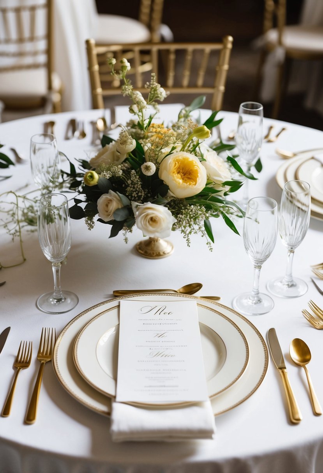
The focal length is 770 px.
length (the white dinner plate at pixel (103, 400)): 28.7 centimeters.
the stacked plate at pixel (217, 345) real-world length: 29.0 centimeters.
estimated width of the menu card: 11.4 centimeters.
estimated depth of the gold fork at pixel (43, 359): 106.3 centimeters.
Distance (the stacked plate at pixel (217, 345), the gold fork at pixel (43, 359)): 24.2 centimeters.
